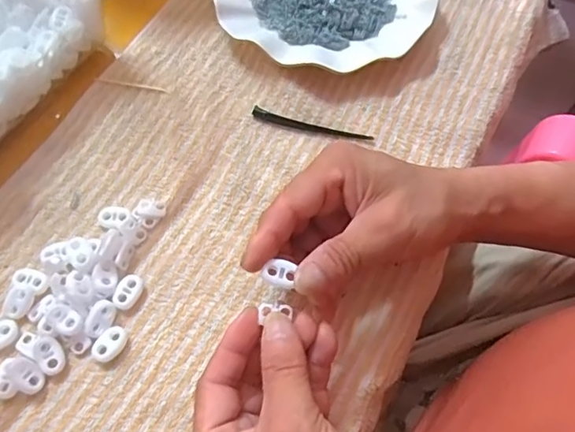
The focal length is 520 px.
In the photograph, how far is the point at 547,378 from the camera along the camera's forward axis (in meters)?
0.258

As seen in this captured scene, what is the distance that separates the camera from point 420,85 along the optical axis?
1.314 feet

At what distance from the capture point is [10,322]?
312 millimetres

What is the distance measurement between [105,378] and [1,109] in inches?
7.40

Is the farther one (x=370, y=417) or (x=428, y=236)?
(x=370, y=417)

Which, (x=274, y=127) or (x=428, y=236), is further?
(x=274, y=127)

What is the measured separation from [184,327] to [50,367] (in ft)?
0.258

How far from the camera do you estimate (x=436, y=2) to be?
1.392 feet

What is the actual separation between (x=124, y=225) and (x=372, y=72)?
0.215 metres

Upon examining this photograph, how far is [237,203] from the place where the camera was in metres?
0.360

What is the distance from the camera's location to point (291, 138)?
383 mm

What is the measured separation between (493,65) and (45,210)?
359 millimetres

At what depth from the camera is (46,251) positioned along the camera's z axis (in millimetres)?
331

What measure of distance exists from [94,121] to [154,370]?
18.7 cm

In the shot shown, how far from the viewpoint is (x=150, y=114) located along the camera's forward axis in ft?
1.269

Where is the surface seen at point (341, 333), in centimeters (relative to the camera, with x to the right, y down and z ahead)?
(3.4, 7.3, 32.4)

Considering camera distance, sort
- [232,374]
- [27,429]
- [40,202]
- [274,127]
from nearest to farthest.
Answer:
[232,374] < [27,429] < [40,202] < [274,127]

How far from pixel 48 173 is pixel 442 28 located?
318 mm

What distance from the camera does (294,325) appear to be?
275 mm

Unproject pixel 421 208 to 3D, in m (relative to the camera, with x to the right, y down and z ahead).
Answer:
(0.070, -0.004, 0.274)

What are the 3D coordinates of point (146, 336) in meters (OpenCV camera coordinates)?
(-0.086, 0.073, 0.318)

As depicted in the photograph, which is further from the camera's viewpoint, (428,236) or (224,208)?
(224,208)

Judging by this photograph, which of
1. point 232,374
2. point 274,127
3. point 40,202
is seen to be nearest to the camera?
point 232,374
